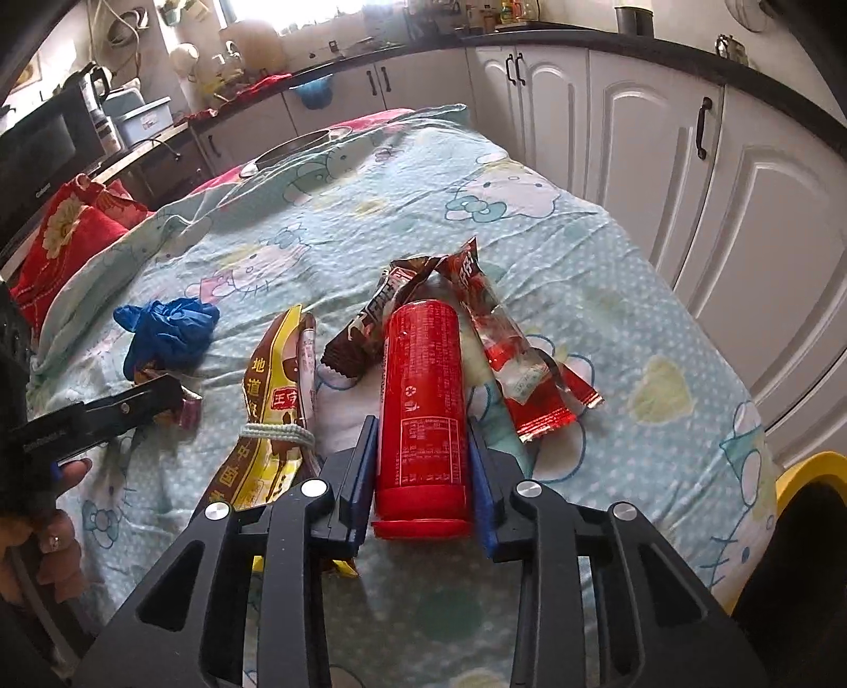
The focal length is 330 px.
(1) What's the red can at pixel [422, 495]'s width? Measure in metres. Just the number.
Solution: 0.028
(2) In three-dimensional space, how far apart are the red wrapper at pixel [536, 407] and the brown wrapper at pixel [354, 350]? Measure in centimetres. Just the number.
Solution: 8.4
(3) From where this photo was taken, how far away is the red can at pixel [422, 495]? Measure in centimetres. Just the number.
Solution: 8.8
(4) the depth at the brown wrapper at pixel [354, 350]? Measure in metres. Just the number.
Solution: 0.148
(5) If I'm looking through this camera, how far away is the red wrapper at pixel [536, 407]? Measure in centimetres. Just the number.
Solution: 11.5
